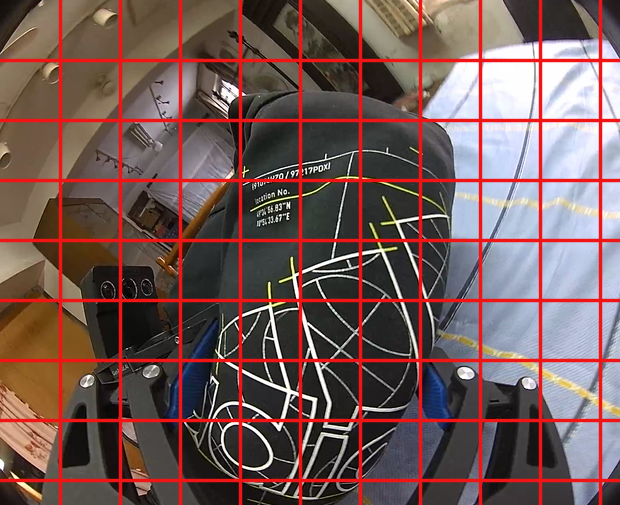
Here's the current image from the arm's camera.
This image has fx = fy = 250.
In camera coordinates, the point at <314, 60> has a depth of 1.44m.
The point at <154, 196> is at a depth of 3.66m.
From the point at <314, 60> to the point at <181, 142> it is 3.18m.
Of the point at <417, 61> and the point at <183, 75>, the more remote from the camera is the point at <183, 75>.
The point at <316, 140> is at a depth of 0.12m.
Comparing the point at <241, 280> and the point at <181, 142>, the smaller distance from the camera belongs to the point at <241, 280>.
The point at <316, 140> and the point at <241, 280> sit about 0.08m from each other.
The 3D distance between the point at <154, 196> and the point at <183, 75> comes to 2.17m.
